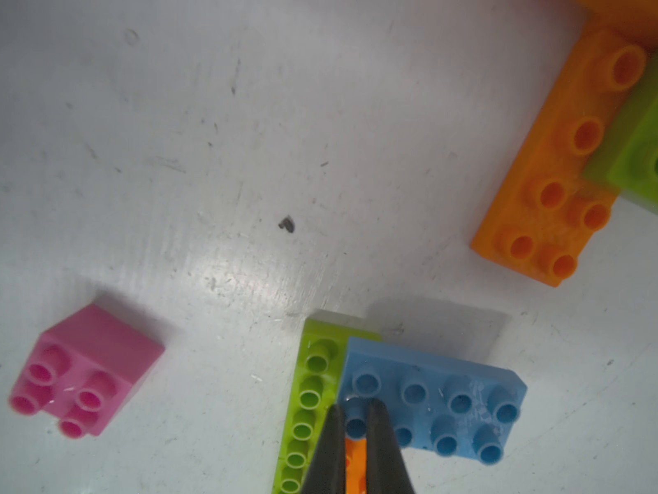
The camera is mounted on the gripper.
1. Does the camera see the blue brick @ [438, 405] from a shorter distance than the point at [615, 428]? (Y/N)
Y.
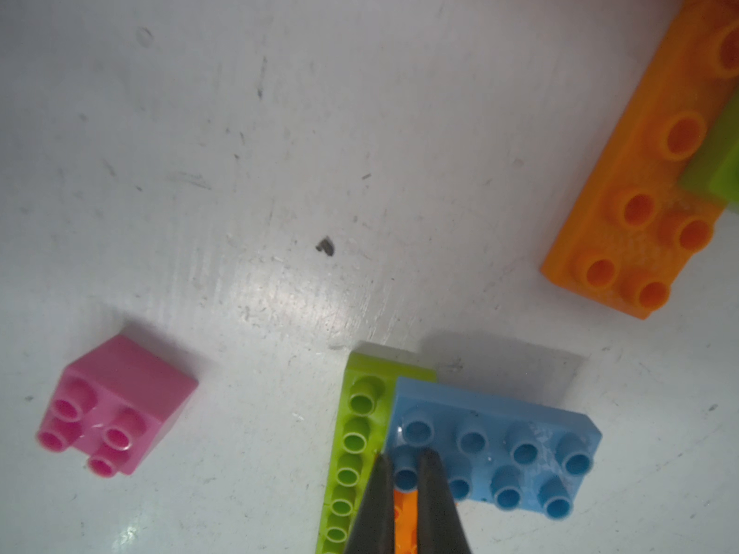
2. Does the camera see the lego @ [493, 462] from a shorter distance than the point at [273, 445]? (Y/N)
Y.
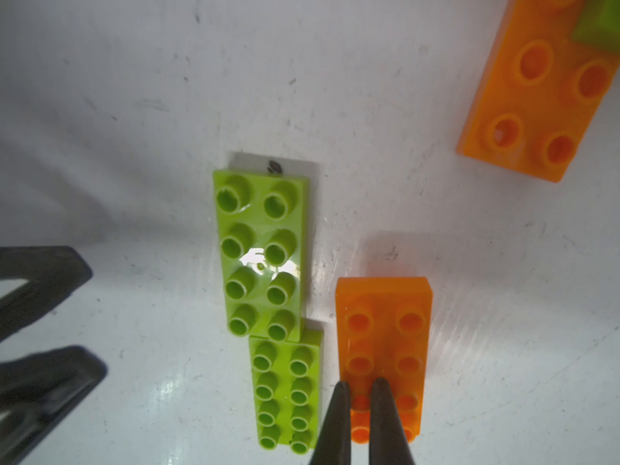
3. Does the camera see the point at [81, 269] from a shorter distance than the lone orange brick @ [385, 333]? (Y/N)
N.
